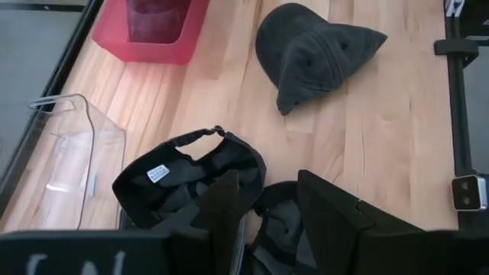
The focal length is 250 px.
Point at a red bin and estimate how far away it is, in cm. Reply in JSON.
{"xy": [147, 30], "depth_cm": 47.8}
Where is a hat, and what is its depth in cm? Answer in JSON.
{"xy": [313, 52], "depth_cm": 36.7}
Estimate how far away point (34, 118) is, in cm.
48.8
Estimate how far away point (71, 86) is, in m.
0.520
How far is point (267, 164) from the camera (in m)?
0.398
